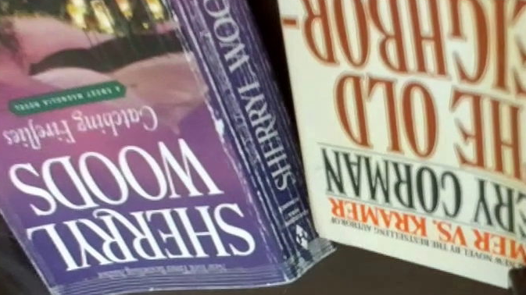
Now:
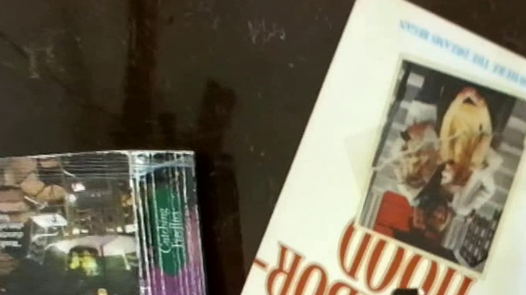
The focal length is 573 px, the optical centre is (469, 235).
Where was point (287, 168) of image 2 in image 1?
out of view
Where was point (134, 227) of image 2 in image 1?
out of view
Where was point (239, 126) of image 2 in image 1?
out of view
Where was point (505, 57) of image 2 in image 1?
out of view
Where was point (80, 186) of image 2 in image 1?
out of view
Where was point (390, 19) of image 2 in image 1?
out of view
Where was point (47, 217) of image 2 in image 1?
out of view
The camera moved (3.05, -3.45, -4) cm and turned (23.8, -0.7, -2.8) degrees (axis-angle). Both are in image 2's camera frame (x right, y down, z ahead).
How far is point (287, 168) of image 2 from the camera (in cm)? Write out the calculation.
In image 1: out of view, so can't triangulate
Depth by eye ≈ 22.7 cm
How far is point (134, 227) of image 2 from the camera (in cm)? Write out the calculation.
In image 1: out of view, so can't triangulate
Depth by eye ≈ 21.8 cm
